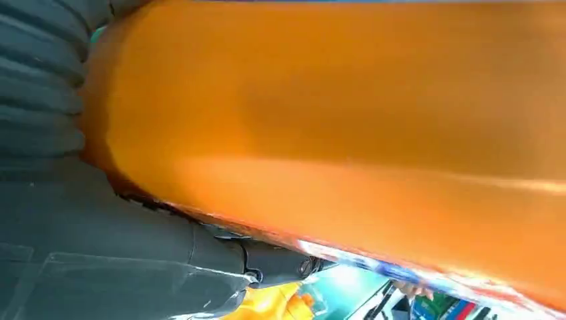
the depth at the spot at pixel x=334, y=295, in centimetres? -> 63.8 centimetres.
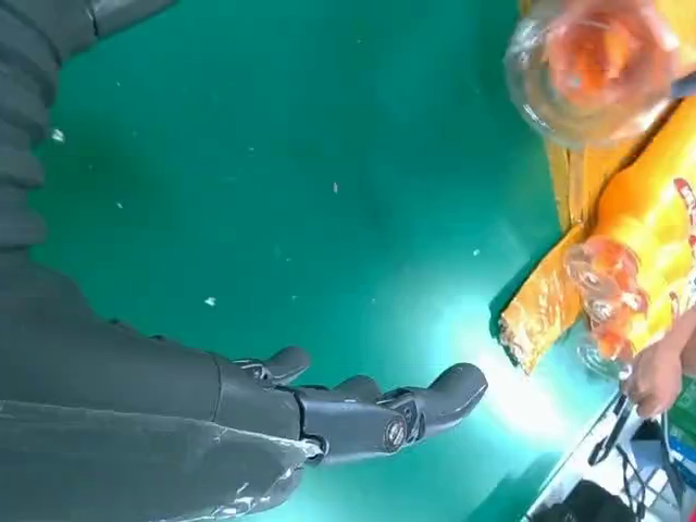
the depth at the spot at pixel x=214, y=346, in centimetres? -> 25.7 centimetres.
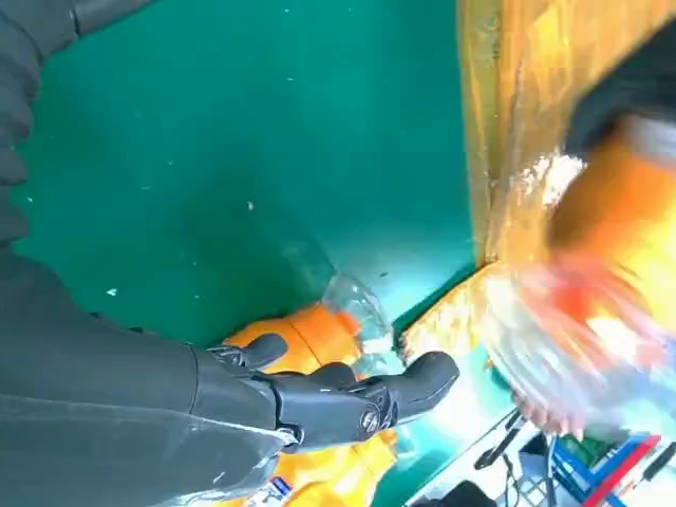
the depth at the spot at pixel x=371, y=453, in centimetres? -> 44.1 centimetres.
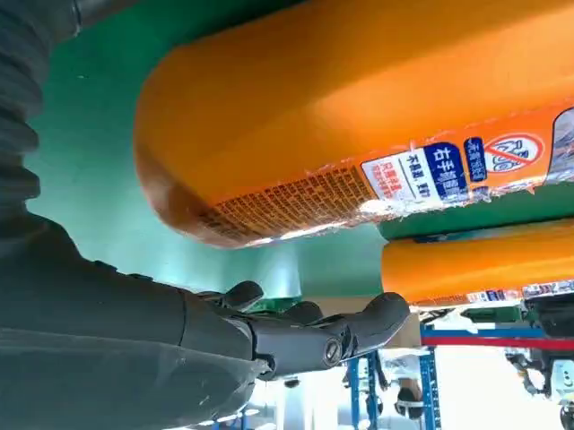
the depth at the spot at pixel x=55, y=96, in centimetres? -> 18.2 centimetres.
